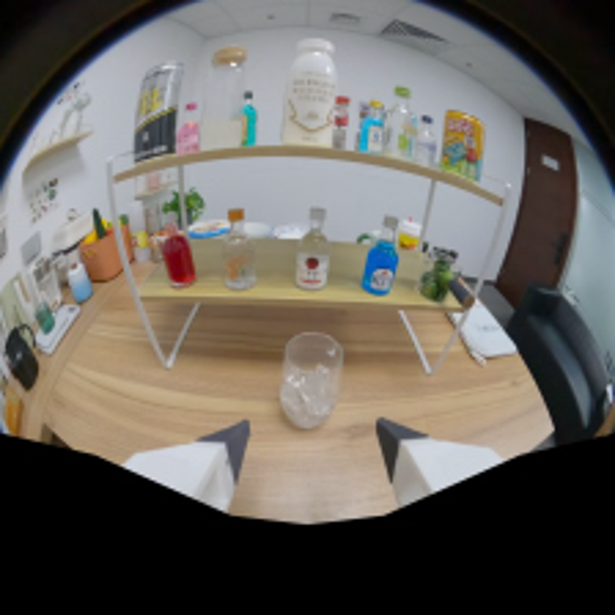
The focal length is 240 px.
the blue bottle seen at column 383, row 264 depth value (centimetres): 27
dist the red label seen at column 314, row 256 to the blue bottle seen at column 383, row 264 (centimetres): 8
farther of the red bottle seen at column 179, row 256 and the spot at pixel column 470, row 454: red bottle seen at column 179, row 256
the wooden table seen at column 166, row 391 compared to the spot at pixel column 311, row 193, nearer: wooden table seen at column 166, row 391
